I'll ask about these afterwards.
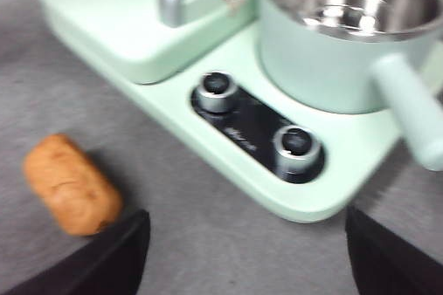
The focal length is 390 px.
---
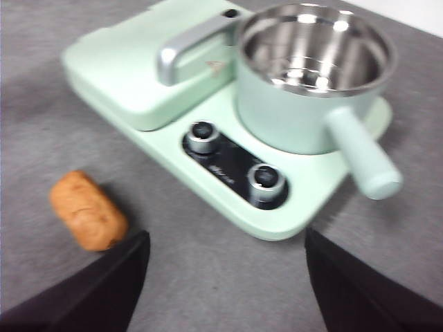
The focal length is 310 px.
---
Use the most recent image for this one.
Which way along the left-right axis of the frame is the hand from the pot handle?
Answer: left
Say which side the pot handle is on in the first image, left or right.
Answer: right
